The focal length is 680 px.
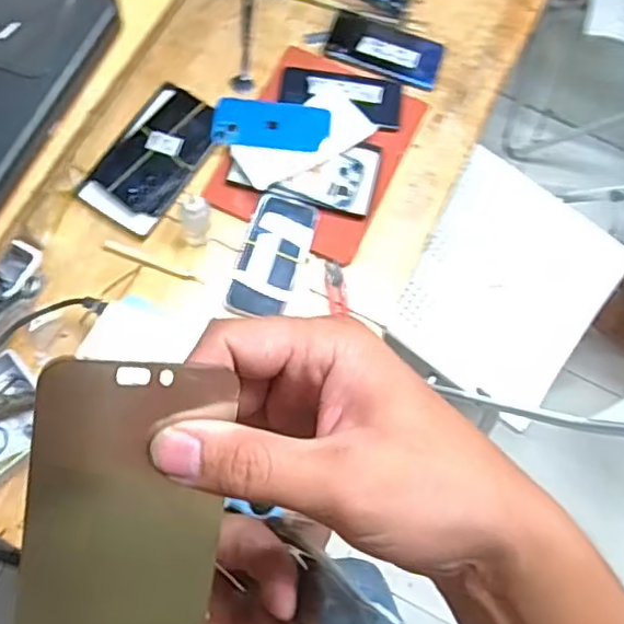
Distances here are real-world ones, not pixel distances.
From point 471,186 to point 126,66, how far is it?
78.6cm

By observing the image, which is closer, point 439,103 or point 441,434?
point 441,434

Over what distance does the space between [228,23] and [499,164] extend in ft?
1.63

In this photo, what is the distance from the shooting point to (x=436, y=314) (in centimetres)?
111.0

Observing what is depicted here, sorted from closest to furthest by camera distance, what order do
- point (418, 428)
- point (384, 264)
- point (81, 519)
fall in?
1. point (418, 428)
2. point (81, 519)
3. point (384, 264)

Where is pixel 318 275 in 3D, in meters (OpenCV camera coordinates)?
(0.006, -0.043, 0.802)

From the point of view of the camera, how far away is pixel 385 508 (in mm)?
218

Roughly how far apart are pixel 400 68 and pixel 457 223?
1.044 feet

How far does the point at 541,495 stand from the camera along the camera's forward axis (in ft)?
0.81

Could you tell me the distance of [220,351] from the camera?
23.8 centimetres

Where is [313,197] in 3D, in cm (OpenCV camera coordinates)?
(0.1, -13.6, 81.0)

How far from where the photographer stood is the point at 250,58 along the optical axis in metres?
0.87

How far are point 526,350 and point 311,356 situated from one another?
942 mm

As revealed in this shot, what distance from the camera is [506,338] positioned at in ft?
3.67

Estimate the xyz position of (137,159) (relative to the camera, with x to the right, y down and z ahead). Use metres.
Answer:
(-0.207, -0.181, 0.793)

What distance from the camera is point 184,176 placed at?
2.636 feet

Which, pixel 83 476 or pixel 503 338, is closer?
pixel 83 476

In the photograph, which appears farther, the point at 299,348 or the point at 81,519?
the point at 81,519

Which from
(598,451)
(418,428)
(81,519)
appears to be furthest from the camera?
(598,451)

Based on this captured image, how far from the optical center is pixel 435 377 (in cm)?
110.3

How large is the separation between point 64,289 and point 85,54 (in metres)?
0.43

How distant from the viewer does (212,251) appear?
793 mm

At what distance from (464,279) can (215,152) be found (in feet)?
1.64
